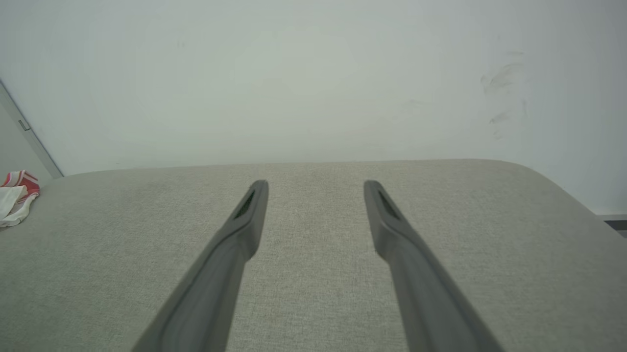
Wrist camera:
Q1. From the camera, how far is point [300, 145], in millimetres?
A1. 661 millimetres

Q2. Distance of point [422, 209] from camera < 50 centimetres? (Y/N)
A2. Y

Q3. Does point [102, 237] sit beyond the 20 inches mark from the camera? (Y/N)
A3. N

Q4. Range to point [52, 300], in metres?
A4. 0.245 metres

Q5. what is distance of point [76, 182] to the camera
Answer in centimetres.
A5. 52.3 centimetres

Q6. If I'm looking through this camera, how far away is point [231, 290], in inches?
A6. 2.8 inches

